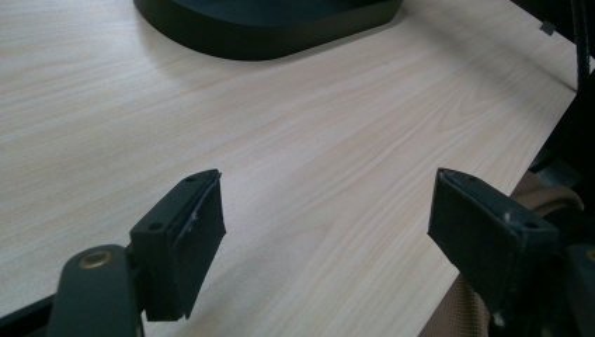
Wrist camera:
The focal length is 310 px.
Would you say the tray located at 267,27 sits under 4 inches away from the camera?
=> No
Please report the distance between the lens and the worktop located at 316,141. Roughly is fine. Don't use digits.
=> Eight inches
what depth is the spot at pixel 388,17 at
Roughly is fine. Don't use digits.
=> Twelve inches
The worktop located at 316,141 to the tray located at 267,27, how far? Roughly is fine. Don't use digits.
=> Three inches
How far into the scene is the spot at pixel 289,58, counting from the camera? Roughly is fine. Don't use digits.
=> Ten inches
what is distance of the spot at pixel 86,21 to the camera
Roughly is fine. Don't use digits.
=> Eight inches
